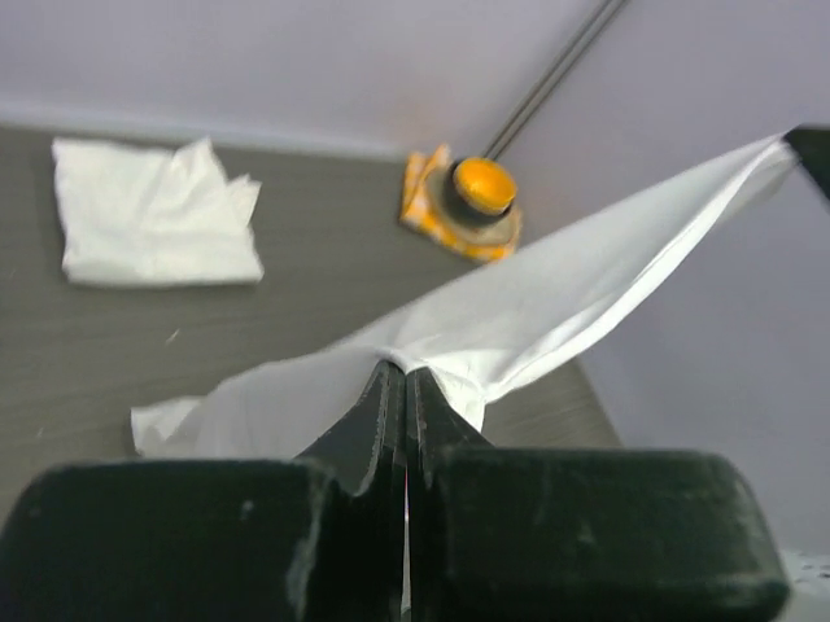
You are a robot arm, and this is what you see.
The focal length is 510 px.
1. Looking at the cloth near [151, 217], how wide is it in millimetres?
227
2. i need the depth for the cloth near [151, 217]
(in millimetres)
630
